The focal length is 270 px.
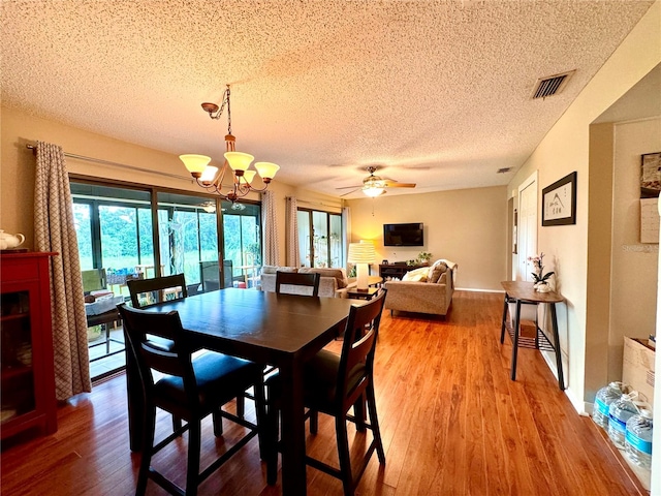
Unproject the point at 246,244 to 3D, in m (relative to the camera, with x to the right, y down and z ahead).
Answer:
(-1.45, -0.06, 4.69)

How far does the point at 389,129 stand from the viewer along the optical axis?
108 inches

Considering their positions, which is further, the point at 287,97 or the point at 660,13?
the point at 287,97

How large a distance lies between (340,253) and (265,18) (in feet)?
21.3

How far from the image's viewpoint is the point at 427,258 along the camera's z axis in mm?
6805

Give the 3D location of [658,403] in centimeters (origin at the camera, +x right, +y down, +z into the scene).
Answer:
(123, 58, 102)

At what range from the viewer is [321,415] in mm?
2117

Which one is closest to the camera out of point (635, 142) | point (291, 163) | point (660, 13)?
point (660, 13)

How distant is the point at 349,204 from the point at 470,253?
341 centimetres

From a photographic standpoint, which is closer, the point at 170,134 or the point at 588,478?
the point at 588,478

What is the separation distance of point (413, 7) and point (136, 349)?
2.10 metres

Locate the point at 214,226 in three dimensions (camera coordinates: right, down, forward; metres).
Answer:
(-1.74, -0.32, 4.06)

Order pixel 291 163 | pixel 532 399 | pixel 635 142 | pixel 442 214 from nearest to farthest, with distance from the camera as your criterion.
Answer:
1. pixel 635 142
2. pixel 532 399
3. pixel 291 163
4. pixel 442 214

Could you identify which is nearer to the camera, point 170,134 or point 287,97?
point 287,97

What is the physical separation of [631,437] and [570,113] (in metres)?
2.34

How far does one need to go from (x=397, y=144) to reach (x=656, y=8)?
2.05m

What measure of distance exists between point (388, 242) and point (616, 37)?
5.86m

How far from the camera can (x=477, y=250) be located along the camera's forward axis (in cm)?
641

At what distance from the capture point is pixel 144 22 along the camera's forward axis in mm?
1331

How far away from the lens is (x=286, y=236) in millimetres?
5359

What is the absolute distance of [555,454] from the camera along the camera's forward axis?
1672 mm

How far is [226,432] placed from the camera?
6.30 feet

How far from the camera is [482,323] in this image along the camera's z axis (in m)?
4.13
